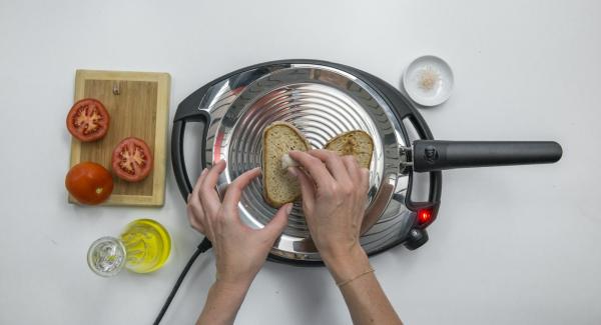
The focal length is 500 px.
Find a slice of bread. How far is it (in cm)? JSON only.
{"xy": [272, 162], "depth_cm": 66.6}
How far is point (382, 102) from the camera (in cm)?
70.4
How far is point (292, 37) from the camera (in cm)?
76.7
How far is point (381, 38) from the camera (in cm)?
76.8
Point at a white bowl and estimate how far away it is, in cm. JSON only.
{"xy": [428, 80], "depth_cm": 75.5}
